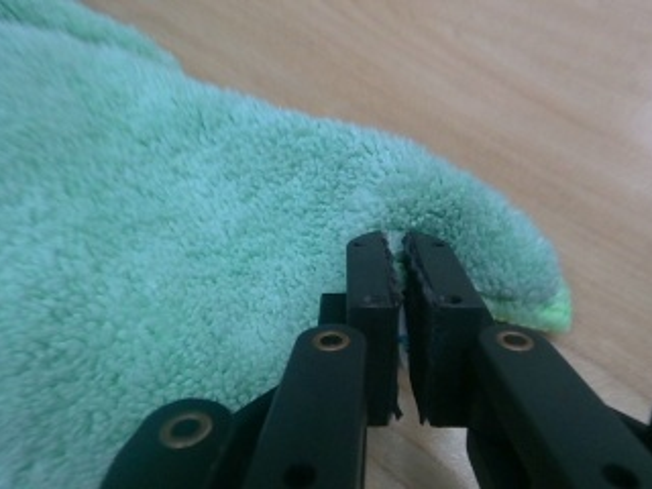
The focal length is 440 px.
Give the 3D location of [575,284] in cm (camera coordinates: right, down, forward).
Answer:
(6.8, 1.1, 11.5)

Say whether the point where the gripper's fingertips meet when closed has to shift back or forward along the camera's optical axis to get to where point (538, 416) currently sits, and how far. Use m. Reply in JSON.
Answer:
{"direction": "back", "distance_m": 0.058}

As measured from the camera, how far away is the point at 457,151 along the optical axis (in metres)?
0.146

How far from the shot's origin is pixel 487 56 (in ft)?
0.558

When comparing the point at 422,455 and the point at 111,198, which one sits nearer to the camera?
the point at 422,455

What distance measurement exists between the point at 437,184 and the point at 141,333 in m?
0.079

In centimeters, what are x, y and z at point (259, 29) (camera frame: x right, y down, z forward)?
(-2.8, -9.3, 19.4)

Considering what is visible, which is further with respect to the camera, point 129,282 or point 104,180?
point 104,180

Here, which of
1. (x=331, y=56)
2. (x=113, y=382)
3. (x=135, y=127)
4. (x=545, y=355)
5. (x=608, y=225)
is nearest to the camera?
(x=545, y=355)

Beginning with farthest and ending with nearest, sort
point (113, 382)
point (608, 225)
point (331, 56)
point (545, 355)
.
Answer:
point (331, 56)
point (608, 225)
point (113, 382)
point (545, 355)

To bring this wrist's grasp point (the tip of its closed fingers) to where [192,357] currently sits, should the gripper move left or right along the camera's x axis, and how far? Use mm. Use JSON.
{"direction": "left", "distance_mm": 46}

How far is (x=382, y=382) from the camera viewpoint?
0.077 meters

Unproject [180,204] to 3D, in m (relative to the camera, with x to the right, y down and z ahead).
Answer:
(-0.041, -0.011, 0.128)

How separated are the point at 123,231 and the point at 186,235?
1.9 cm

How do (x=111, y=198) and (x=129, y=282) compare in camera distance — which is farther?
(x=111, y=198)

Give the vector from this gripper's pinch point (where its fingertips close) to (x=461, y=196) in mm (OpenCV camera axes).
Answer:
(17, -20, -4)

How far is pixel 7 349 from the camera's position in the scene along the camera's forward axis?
102 mm

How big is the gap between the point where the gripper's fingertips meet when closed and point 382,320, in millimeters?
37

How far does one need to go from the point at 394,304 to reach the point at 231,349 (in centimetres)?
4.1

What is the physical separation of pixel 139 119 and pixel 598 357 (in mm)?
152

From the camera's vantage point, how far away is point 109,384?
96 millimetres

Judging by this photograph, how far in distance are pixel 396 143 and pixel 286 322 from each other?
61 millimetres

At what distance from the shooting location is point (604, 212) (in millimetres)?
128

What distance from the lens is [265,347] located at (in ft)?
0.320

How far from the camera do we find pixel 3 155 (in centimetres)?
13.8

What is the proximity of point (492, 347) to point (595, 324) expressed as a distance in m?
0.062

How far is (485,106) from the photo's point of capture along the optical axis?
156 mm
